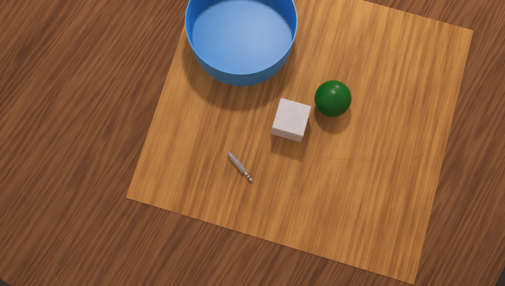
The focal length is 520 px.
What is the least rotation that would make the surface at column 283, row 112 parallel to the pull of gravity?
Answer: 90°.
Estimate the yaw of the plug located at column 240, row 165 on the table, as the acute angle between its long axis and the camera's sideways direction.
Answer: 50°.
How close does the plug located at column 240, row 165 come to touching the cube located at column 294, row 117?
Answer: 5.0 centimetres.
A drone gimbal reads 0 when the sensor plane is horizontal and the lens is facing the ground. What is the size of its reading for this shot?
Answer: 10°.
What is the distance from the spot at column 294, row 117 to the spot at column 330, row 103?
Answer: 4.4 centimetres.
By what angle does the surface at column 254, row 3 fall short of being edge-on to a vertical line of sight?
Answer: 90°.
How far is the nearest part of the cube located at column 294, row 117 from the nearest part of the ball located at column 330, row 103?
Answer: 0.8 centimetres.
